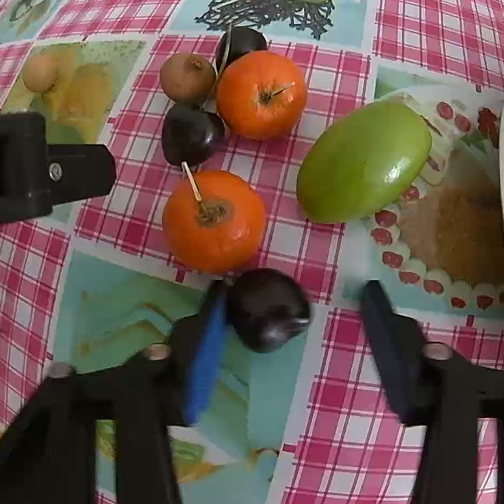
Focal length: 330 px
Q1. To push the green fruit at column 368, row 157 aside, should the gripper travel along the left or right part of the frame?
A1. right

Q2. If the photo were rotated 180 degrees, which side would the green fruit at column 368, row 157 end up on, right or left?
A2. left

